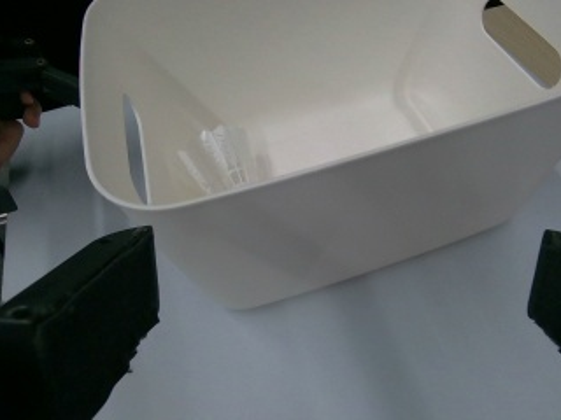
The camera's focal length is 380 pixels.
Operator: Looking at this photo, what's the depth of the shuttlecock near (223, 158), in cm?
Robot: approximately 31.6 centimetres
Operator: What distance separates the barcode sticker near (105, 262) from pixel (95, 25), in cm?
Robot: I can't spot any barcode sticker.
